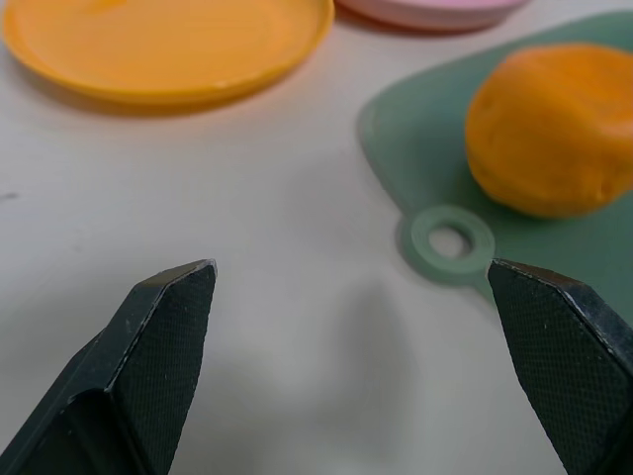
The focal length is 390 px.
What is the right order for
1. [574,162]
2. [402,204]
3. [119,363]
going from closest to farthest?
[119,363], [574,162], [402,204]

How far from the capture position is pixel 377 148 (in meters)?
0.199

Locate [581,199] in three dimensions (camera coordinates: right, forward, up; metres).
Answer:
(0.096, 0.140, 0.014)

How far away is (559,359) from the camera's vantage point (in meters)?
0.071

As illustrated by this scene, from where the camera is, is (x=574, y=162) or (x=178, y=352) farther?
(x=574, y=162)

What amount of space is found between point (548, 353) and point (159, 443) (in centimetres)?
7.4

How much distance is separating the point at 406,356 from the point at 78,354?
0.103m

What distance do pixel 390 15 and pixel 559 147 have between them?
174 mm

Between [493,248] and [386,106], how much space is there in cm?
10.5

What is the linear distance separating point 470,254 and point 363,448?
0.283 feet

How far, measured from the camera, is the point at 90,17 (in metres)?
0.256

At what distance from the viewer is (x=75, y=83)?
20.0 centimetres

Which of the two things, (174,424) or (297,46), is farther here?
(297,46)

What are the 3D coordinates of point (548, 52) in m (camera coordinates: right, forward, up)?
(0.087, 0.145, 0.070)

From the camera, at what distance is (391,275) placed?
0.156 meters

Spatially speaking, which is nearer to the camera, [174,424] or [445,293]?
[174,424]

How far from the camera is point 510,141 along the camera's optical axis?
0.141 m

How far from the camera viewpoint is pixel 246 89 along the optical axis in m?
0.218

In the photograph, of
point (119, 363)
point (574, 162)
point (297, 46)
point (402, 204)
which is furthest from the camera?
point (297, 46)

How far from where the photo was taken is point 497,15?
0.258 m

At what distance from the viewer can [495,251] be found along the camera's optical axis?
16.2 centimetres

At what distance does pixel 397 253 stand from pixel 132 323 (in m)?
0.116

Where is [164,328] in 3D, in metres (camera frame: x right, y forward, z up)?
(-0.028, 0.071, -0.016)
